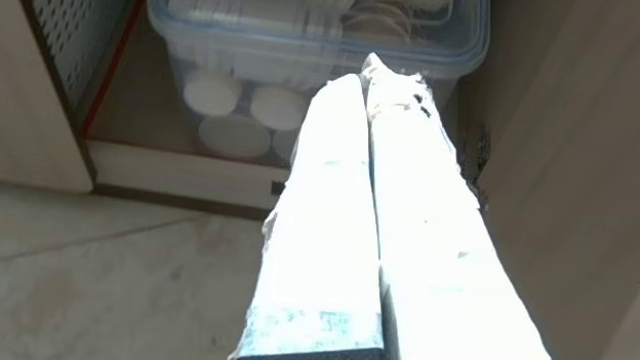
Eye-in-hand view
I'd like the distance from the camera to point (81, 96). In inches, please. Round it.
31 inches.
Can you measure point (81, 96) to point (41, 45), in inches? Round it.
10 inches.
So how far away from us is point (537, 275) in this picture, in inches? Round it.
19 inches.
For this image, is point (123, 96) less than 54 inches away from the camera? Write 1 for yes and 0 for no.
1
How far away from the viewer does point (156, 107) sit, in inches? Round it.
31 inches.
